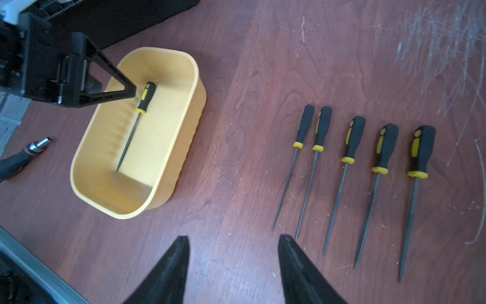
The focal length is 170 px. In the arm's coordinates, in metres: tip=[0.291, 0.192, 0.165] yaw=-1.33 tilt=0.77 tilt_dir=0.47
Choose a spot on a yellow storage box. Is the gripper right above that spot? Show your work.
Yellow storage box: pixel (123, 192)
Going straight down, the gripper lands at: (259, 219)
Gap right in the picture ≈ -0.235 m
Gap up in the picture ≈ 0.036 m
Picture right, in the arm's axes = (cos(yaw), sin(yaw)) = (cos(-1.33), sin(-1.33)) = (0.238, -0.971)
Picture up, in the arm's axes = (-sin(yaw), cos(yaw)) = (0.971, 0.238)
Move = gap right × picture right + gap up × picture up = -0.235 × (0.238, -0.971) + 0.036 × (0.971, 0.238) = (-0.021, 0.237) m
Goal = tip + move = (0.291, 0.192) + (-0.021, 0.237) = (0.270, 0.429) m
Distance to move = √((-0.021)² + 0.237²) = 0.238 m
Lined up (within 0.02 m)? 0.238 ≥ 0.02, so no
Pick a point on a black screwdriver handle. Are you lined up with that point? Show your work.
Black screwdriver handle: pixel (424, 135)
Going straight down, the gripper lands at: (259, 219)
Gap right in the picture ≈ 0.205 m
Gap up in the picture ≈ 0.097 m
Picture right, in the arm's axes = (cos(yaw), sin(yaw)) = (cos(-1.33), sin(-1.33)) = (0.238, -0.971)
Picture up, in the arm's axes = (-sin(yaw), cos(yaw)) = (0.971, 0.238)
Move = gap right × picture right + gap up × picture up = 0.205 × (0.238, -0.971) + 0.097 × (0.971, 0.238) = (0.143, -0.176) m
Goal = tip + move = (0.291, 0.192) + (0.143, -0.176) = (0.434, 0.016) m
Distance to move = √(0.143² + (-0.176)²) = 0.227 m
Lined up (within 0.02 m)? 0.227 ≥ 0.02, so no
